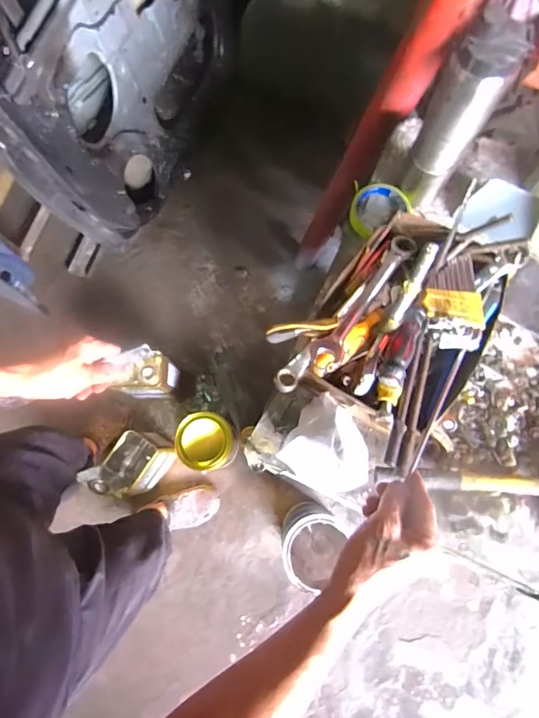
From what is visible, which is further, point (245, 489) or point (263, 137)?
point (263, 137)

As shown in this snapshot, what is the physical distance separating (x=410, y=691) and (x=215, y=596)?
602 mm

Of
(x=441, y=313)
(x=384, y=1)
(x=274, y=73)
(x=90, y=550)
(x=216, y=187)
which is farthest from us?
(x=216, y=187)

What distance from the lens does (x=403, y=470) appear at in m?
0.428

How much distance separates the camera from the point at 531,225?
23.13 inches

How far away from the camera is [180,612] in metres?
1.178

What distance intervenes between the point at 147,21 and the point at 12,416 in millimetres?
1147

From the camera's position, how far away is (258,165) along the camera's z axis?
4.777ft

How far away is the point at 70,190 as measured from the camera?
1133mm

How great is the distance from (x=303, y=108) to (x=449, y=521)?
133.5cm

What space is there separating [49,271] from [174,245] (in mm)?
451

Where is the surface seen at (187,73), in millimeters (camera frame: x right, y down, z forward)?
(-290, -1007, 1425)

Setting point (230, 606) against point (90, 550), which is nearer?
point (90, 550)

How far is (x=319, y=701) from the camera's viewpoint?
112.4 centimetres

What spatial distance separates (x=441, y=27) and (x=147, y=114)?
94.1 cm

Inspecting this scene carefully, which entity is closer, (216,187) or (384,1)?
(384,1)

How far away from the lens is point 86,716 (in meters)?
1.070

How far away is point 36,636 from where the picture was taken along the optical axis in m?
0.335

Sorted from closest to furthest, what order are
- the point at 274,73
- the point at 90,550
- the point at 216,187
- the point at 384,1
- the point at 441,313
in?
the point at 441,313 → the point at 90,550 → the point at 384,1 → the point at 274,73 → the point at 216,187

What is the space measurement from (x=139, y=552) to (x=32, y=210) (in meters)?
1.267

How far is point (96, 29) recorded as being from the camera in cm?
97.2

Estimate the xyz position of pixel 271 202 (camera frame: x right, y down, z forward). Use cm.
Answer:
(0.7, -56.4, 145.5)

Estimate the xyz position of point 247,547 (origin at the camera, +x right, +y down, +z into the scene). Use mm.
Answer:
(-66, 576, 1235)
